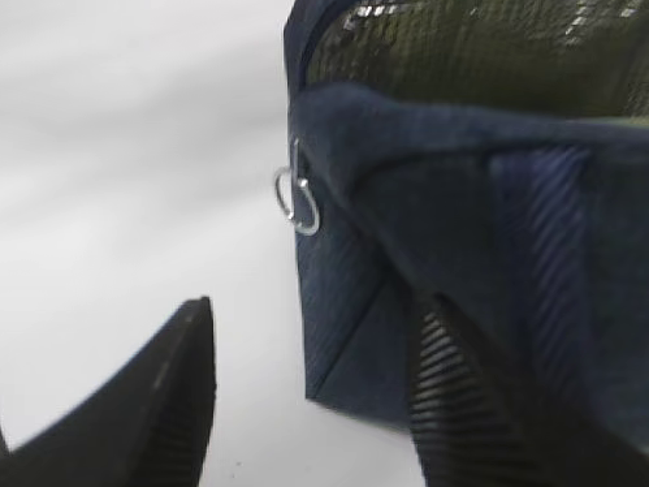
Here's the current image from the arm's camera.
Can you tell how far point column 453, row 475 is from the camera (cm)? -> 10 cm
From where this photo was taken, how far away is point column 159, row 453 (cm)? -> 8 cm
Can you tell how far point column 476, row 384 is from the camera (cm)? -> 9 cm
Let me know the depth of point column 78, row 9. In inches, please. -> 20 in
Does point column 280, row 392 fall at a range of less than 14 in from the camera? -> yes
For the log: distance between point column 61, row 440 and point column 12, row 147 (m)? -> 0.36 m
